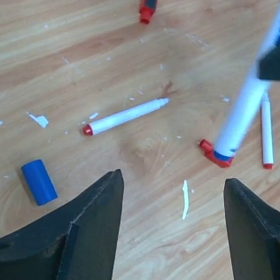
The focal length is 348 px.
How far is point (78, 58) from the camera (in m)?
0.289
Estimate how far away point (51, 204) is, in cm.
25.5
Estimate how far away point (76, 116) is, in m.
0.277
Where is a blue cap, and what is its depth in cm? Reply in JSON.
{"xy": [40, 181], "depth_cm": 24.2}
